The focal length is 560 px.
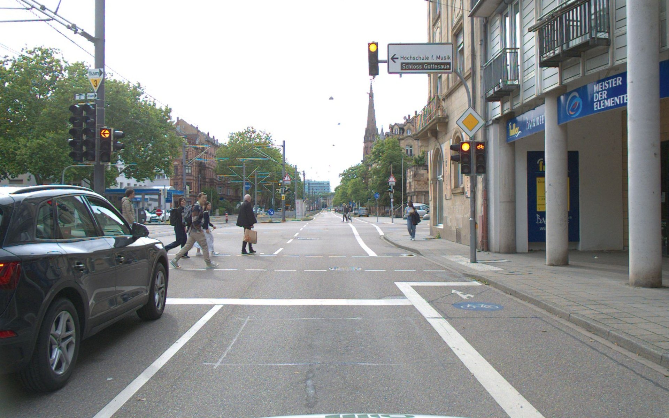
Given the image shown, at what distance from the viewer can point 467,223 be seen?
64.5 ft

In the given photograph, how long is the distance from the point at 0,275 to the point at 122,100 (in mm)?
73078

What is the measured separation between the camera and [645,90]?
961 centimetres

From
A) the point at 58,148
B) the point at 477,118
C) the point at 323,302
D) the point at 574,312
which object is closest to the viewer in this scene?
the point at 574,312

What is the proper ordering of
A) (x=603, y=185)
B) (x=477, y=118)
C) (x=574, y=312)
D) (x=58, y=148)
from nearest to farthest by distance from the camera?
(x=574, y=312) → (x=477, y=118) → (x=603, y=185) → (x=58, y=148)

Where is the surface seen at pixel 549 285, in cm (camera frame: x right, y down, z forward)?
(362, 132, 973)

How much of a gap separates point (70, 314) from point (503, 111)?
14087 mm

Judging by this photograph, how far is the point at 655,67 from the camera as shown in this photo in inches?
376

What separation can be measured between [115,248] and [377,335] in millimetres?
3025

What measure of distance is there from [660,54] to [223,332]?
27.6 feet

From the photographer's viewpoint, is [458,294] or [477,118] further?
[477,118]

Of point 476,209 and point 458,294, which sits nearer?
point 458,294

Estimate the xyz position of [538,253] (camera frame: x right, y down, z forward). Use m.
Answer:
(5.81, 1.34, 16.43)

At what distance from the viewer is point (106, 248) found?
5.59 m

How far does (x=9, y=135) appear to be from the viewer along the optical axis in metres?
75.2

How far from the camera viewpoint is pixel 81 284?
4.88 metres

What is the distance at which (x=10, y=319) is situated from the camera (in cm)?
395

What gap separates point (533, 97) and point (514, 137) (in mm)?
2474

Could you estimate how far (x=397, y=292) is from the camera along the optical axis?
9709 millimetres

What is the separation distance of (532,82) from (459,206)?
23.8 ft

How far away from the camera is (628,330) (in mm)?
6353

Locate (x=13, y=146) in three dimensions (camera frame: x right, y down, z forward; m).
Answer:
(-42.70, -7.41, 73.50)

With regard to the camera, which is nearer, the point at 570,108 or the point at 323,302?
the point at 323,302
